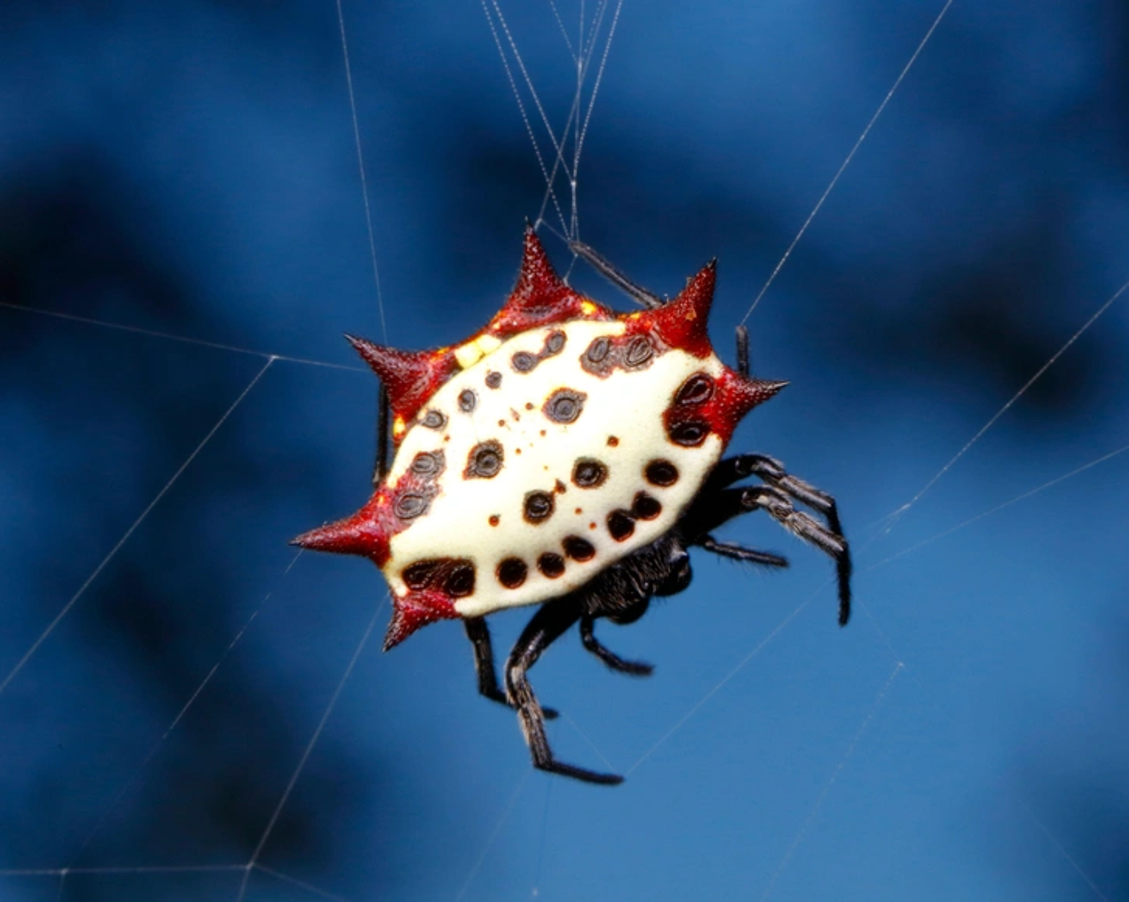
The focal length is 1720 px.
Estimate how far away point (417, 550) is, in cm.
4.1
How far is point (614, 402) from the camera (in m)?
0.04
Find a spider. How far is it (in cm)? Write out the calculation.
Pixel: (563, 471)
Endpoints: (303, 546), (787, 383)
Apparent size = √((787 − 303)² + (546 − 383)²) = 511 px
Actual size ≈ 1.2 cm
Distance = focal length × actual size ÷ apparent size = 1720 × 1.2 ÷ 511 = 4.0 cm
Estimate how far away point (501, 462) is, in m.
0.04
